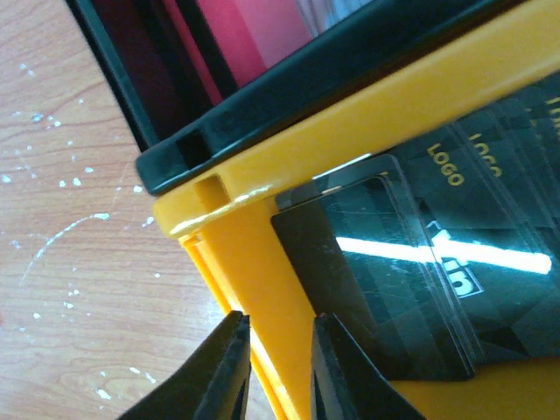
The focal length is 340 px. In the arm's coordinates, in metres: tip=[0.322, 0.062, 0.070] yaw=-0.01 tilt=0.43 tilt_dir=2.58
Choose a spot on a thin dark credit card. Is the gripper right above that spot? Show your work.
Thin dark credit card: at (510, 301)
Going straight down, the gripper lands at: (329, 258)
Gap right in the picture ≈ 0.063 m
Gap up in the picture ≈ -0.003 m
Picture right, in the arm's axes = (cos(yaw), sin(yaw)) = (cos(-0.01), sin(-0.01)) = (1.000, -0.010)
Picture up, in the arm's axes = (-sin(yaw), cos(yaw)) = (0.010, 1.000)
Move = gap right × picture right + gap up × picture up = 0.063 × (1.000, -0.010) + (-0.003) × (0.010, 1.000) = (0.063, -0.004) m
Target = tip + move = (0.322, 0.062) + (0.063, -0.004) = (0.385, 0.058) m
Distance to move = √(0.063² + (-0.004)²) = 0.063 m
Lined up (within 0.02 m)? 0.063 ≥ 0.02, so no
